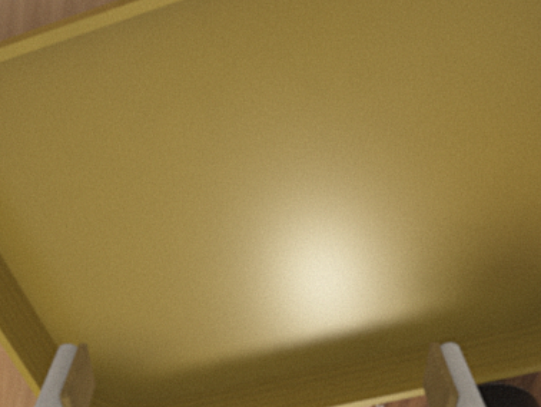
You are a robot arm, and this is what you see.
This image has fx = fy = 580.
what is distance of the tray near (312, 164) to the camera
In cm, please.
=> 24
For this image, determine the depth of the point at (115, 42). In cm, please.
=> 21
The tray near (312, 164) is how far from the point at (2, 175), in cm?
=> 13
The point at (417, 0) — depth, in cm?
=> 21
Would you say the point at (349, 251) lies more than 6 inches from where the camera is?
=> Yes
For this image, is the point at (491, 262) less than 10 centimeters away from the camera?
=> No
